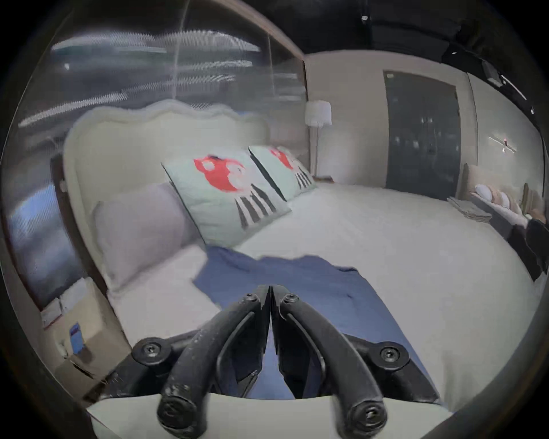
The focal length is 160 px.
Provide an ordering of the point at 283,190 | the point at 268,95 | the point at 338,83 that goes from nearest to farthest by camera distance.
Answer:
1. the point at 283,190
2. the point at 268,95
3. the point at 338,83

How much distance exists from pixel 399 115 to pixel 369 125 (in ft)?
1.883

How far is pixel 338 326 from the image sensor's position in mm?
229

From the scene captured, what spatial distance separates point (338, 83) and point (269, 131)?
6.287ft

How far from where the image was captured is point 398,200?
0.825 metres

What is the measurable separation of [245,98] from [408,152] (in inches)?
99.32

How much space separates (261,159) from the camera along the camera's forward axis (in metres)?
0.893

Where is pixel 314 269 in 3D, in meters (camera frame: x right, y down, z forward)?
(0.095, 0.119, 0.366)

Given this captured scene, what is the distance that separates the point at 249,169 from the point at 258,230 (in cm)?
26.1

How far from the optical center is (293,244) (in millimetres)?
491

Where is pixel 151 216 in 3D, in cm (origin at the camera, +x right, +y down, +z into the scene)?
(-40.5, -0.7, 43.0)

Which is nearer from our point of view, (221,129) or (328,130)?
(221,129)

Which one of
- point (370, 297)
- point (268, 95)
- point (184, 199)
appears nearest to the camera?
point (370, 297)

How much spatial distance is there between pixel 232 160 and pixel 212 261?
402 millimetres

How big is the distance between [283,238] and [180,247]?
345 mm

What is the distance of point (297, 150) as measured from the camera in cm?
221.5

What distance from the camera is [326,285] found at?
1.017 feet

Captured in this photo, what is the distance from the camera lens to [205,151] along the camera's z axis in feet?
2.818

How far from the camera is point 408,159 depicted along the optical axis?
1.926 metres

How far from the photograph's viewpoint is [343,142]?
7.807 ft

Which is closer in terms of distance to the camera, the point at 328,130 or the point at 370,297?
the point at 370,297

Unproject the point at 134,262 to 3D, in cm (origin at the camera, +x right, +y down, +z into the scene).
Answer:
(-41.4, 12.9, 35.0)

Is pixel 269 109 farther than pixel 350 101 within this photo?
No
